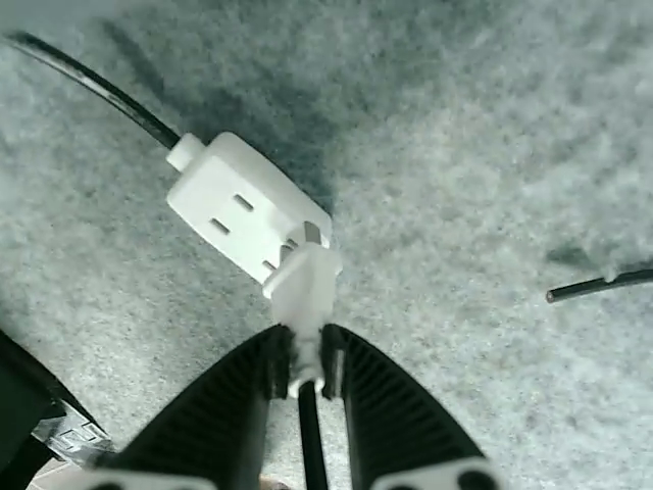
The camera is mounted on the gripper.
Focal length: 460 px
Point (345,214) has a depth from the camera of 6 in.
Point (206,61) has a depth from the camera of 5 in.
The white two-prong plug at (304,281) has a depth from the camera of 5 in.
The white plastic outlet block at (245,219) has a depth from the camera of 6 in.
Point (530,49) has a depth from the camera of 5 in.
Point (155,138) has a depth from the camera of 6 in.
